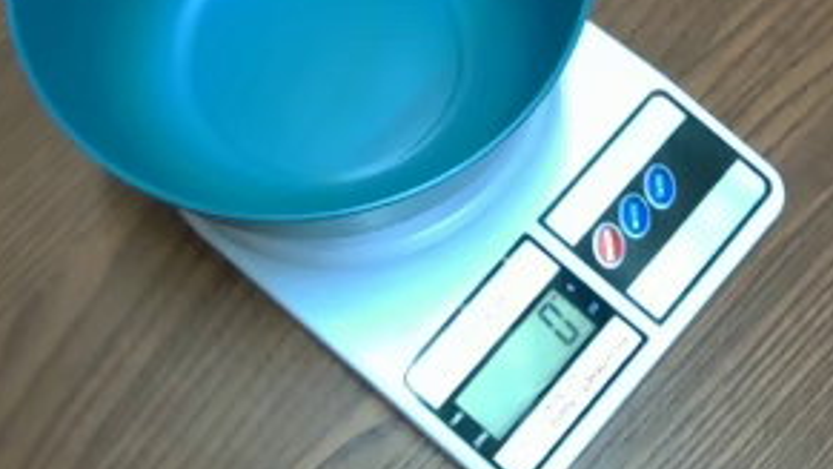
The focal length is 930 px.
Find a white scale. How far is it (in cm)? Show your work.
Pixel: (508, 307)
Edge pixels: (356, 368), (633, 56)
Size in pixels = sqrt((633 - 356)^2 + (368 - 56)^2) = 417 px
Actual size: about 15.0 cm
Depth = focal length * actual size / size in pixels = 930 * 15.0 / 417 = 33.5 cm
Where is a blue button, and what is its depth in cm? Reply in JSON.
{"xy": [659, 181], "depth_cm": 32.7}
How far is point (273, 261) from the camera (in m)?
0.319
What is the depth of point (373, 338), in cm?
31.3
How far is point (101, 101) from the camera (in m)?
0.287
